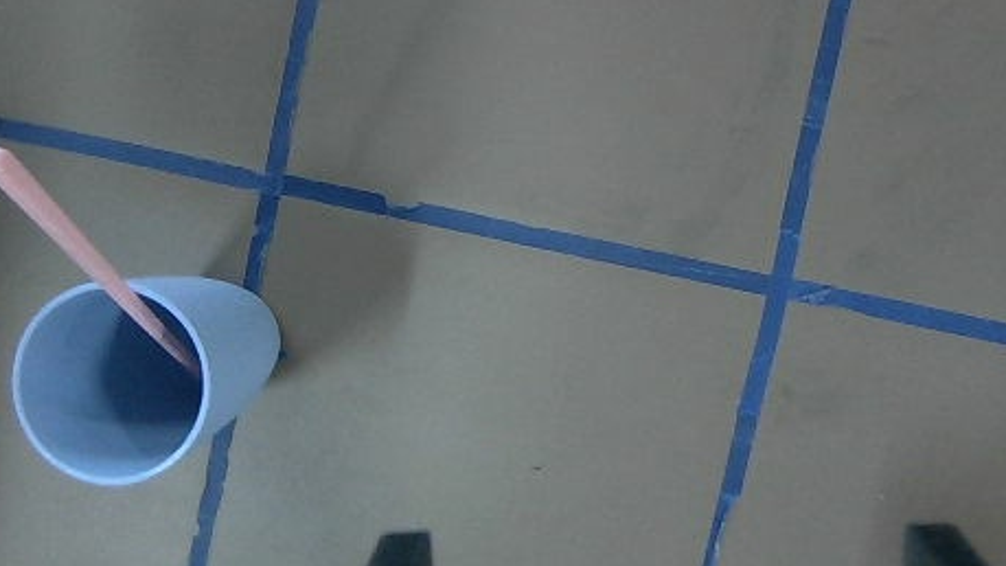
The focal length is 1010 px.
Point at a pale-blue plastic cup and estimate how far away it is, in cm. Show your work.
Position in the image: (110, 409)
Edge pixels: (15, 393), (272, 367)
Size in the image = √((272 − 15)² + (393 − 367)²) = 258 px
True size ≈ 10.5 cm
Depth = focal length × true size / size in the image = 1010 × 10.5 / 258 = 41.1 cm
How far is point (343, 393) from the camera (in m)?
0.493
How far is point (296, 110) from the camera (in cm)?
48.5
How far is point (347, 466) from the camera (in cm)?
49.6
